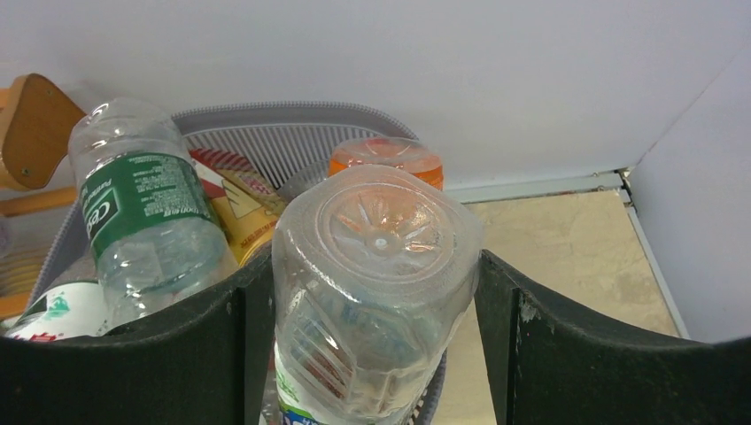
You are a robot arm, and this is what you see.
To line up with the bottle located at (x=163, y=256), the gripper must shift left.
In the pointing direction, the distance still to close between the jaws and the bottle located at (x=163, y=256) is 1.7 cm.
